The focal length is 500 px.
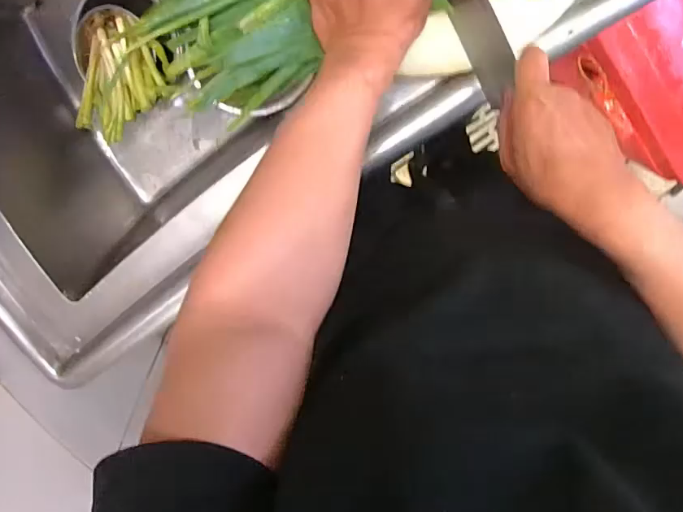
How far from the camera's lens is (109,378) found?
2.276ft

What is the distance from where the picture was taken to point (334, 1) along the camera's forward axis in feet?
1.217

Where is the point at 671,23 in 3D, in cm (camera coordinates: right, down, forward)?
(59.1, -42.6, 70.1)

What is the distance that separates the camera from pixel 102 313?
0.661 m

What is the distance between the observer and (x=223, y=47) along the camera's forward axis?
406mm

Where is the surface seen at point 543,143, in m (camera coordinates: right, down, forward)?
(0.143, -0.080, 0.332)

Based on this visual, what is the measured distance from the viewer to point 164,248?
1.982ft

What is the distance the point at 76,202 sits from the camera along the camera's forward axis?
82.5 cm

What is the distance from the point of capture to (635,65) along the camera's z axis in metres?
0.722

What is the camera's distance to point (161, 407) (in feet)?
0.800

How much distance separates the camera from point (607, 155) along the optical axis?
1.071 ft

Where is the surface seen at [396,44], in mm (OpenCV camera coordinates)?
(40, -170, 379)

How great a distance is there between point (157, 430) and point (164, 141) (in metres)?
0.779
